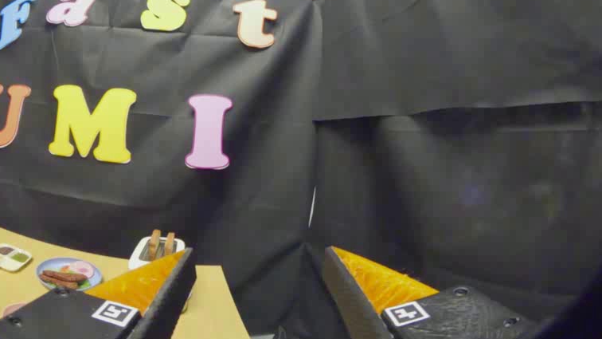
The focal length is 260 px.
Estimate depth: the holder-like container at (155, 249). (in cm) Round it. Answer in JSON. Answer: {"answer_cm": 51}
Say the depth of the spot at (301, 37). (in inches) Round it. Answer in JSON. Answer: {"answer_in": 41}
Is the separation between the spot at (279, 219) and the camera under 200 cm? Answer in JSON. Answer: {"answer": true}
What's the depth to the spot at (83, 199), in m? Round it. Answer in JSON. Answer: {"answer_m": 0.68}
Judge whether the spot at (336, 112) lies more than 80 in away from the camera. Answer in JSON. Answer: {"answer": false}
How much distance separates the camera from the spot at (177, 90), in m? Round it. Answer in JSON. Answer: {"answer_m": 0.85}
